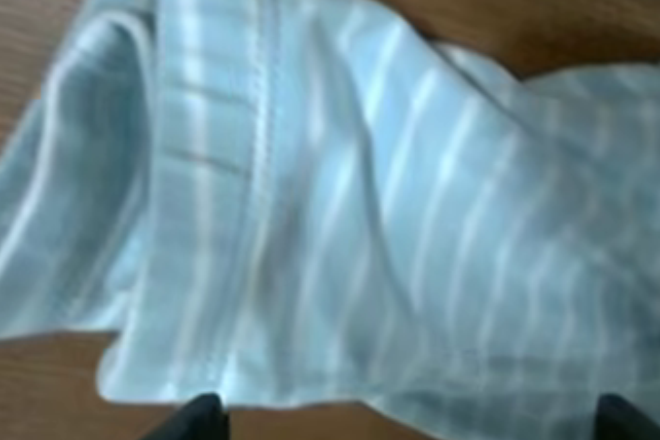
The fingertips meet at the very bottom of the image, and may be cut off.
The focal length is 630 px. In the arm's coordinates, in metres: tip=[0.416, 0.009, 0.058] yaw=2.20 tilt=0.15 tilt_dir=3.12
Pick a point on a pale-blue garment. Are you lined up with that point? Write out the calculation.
Pale-blue garment: at (347, 220)
Where the gripper would land: (392, 279)
Error right in the image ~ -0.010 m
Error up in the image ~ 0.016 m
Image right, in the arm's axes = (cos(yaw), sin(yaw)) = (cos(2.20), sin(2.20)) = (-0.589, 0.808)
Image up, in the arm's axes = (-sin(yaw), cos(yaw)) = (-0.808, -0.589)
Move = error right * image right + error up * image up = -0.010 * (-0.589, 0.808) + 0.016 * (-0.808, -0.589) = (-0.007, -0.018) m
New position = tip + move = (0.416, 0.009) + (-0.007, -0.018) = (0.409, -0.009) m
Distance to move = sqrt((-0.007)**2 + (-0.018)**2) = 0.019 m
Lined up (within 0.02 m)? 0.019 < 0.02, so yes
